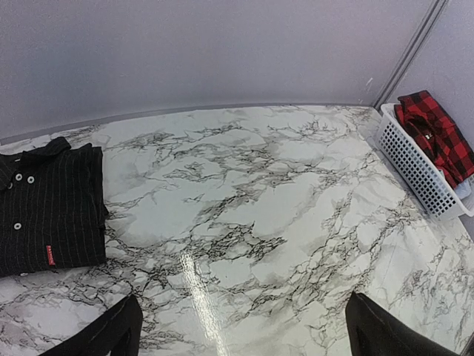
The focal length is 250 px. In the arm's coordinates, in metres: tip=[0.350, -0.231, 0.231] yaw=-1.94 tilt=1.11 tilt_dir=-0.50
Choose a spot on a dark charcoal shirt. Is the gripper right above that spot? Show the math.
Dark charcoal shirt: at (53, 211)
Spot straight below the gripper: (201, 336)
Error right in the image ~ -0.223 m
Error up in the image ~ 0.126 m
Image right, in the arm's axes = (cos(yaw), sin(yaw)) = (cos(-1.94), sin(-1.94)) = (-0.361, -0.933)
Image up, in the arm's axes = (-sin(yaw), cos(yaw)) = (0.933, -0.361)
Move = error right * image right + error up * image up = -0.223 * (-0.361, -0.933) + 0.126 * (0.933, -0.361) = (0.198, 0.163) m
Target = tip + move = (0.350, -0.231) + (0.198, 0.163) = (0.548, -0.068) m
Distance to move = sqrt(0.198**2 + 0.163**2) = 0.256 m
Lined up (within 0.02 m)? 0.256 >= 0.02, so no
